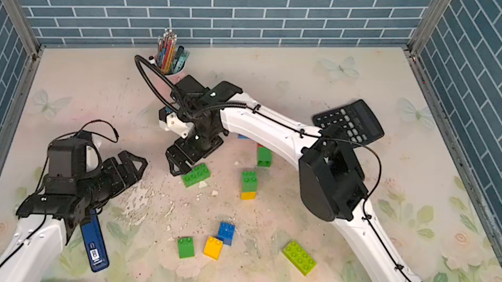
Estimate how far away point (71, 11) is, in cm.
117.6
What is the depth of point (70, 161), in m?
0.661
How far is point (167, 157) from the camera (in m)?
0.876
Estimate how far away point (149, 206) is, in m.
0.916
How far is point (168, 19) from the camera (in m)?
1.199
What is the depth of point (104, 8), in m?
1.166
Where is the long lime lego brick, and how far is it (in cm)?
(296, 253), 83.6 cm
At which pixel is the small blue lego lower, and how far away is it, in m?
(226, 231), 0.838 m
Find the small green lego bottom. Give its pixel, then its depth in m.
(185, 244), 0.838 m
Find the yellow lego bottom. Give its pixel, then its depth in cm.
(213, 247), 83.7 cm
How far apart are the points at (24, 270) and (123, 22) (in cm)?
82.0
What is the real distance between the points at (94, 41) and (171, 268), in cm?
73.1
